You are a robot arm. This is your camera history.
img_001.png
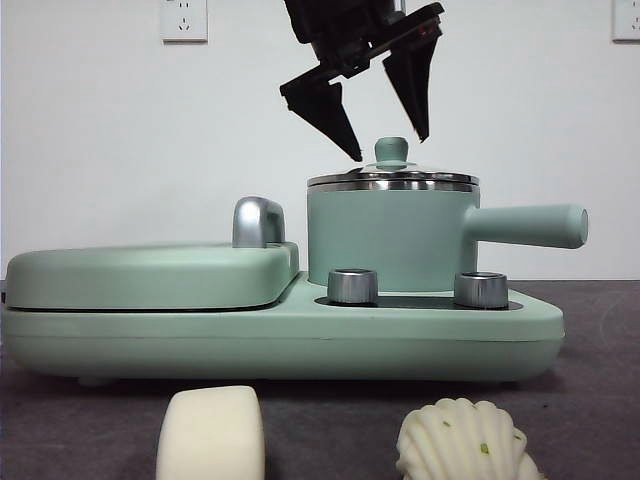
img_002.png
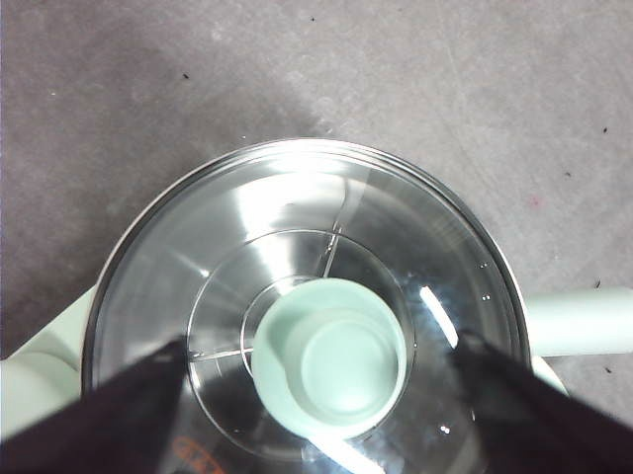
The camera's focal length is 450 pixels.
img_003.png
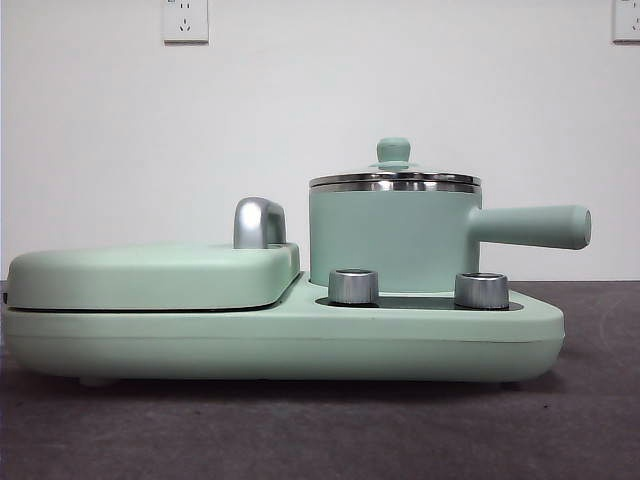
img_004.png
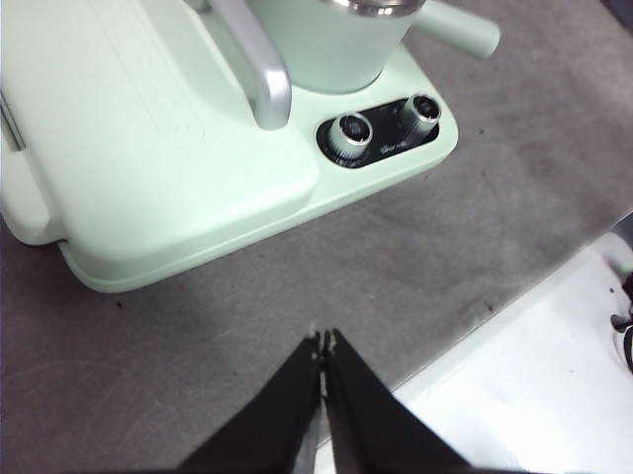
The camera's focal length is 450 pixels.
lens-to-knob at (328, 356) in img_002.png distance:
117 mm
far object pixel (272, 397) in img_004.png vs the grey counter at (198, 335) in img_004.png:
the grey counter at (198, 335) in img_004.png
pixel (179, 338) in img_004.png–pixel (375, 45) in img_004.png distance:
269 mm
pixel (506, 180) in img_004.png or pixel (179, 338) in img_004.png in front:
pixel (179, 338) in img_004.png
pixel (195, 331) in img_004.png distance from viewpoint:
323 mm
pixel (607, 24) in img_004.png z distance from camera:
777 mm
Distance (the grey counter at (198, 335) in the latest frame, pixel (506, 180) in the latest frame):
378 mm
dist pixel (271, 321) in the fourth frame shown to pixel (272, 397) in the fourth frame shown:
263 mm
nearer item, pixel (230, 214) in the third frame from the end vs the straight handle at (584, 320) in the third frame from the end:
pixel (230, 214) in the third frame from the end
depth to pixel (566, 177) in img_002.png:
347 mm
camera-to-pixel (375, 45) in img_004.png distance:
359 mm
